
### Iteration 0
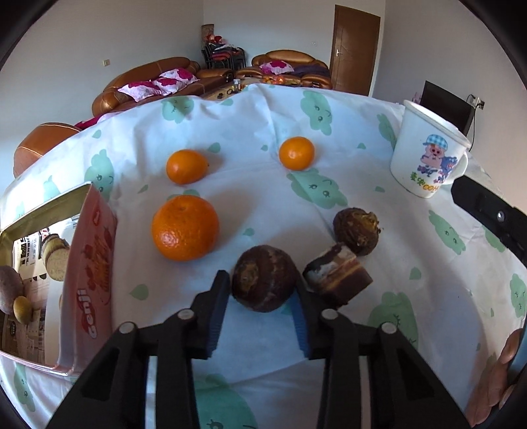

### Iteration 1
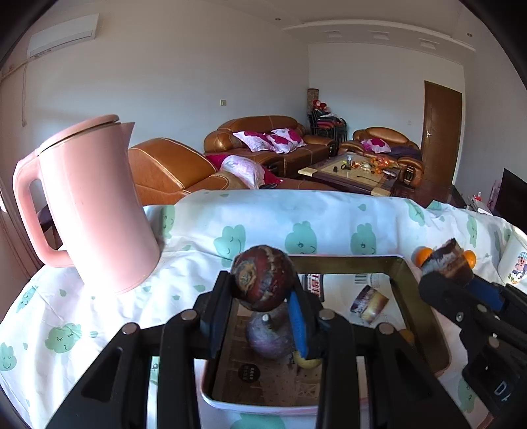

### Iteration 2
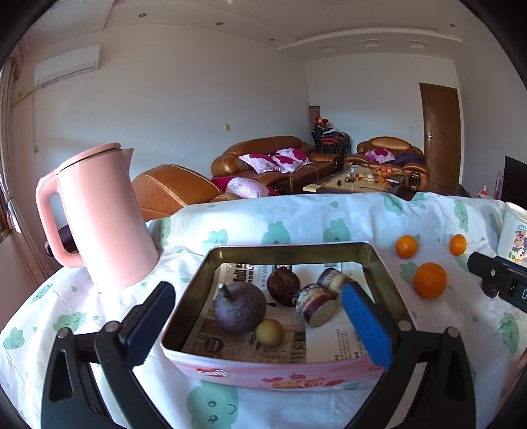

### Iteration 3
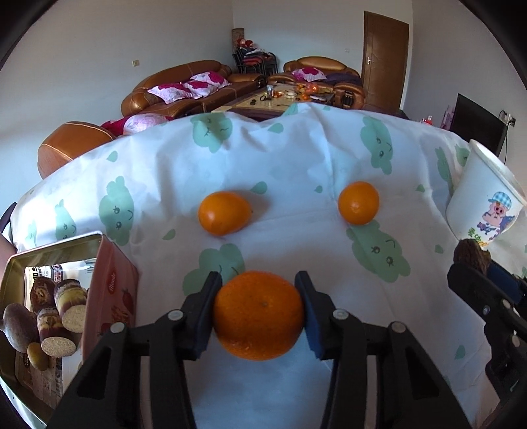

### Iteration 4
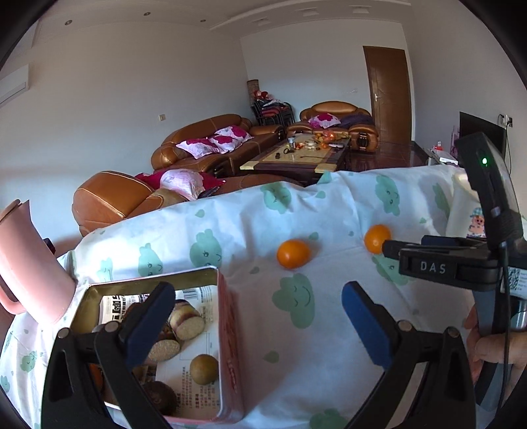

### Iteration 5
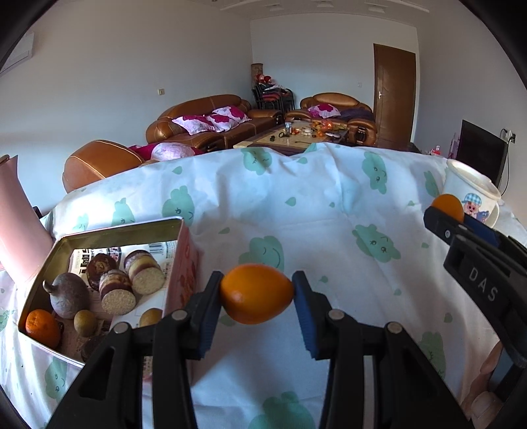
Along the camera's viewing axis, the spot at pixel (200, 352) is 2.5 inches out.
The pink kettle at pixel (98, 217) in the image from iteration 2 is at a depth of 8.7 inches.
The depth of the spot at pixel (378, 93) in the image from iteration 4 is 110.9 inches.
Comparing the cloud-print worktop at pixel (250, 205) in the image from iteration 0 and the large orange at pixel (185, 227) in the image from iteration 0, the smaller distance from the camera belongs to the large orange.
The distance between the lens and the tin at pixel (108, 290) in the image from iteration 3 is 3.8 inches.
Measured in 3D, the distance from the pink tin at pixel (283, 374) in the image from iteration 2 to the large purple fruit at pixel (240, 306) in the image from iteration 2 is 2.7 inches.
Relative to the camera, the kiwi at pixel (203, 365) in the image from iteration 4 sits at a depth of 5.2 inches.
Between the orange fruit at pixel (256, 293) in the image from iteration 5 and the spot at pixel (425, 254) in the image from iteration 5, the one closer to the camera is the orange fruit at pixel (256, 293) in the image from iteration 5.
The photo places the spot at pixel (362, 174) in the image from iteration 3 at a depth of 6.9 inches.
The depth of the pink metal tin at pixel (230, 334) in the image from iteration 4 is 6.3 inches.
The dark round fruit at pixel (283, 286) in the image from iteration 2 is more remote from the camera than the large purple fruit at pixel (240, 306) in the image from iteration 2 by 1.5 inches.
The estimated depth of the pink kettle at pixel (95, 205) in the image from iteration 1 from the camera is 6.7 inches.
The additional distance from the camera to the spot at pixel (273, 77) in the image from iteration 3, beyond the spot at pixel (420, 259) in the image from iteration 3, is 97.4 inches.
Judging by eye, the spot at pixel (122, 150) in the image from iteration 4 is 74.5 inches from the camera.
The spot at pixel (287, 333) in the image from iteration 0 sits 4.1 inches from the camera.
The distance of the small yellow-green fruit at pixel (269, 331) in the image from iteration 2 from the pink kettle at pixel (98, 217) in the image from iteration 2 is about 10.4 inches.
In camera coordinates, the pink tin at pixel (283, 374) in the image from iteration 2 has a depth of 4.2 inches.
